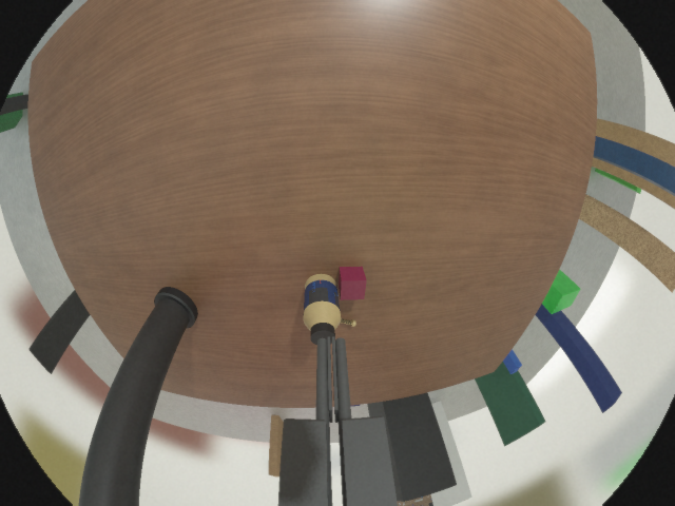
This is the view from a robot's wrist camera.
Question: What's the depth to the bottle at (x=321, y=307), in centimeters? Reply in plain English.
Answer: About 27.1 centimetres.

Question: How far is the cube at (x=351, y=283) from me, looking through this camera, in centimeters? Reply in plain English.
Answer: It's roughly 30.1 centimetres from the lens.

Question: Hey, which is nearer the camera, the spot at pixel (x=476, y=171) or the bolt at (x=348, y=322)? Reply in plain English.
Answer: Pretty sure it's the spot at pixel (x=476, y=171).

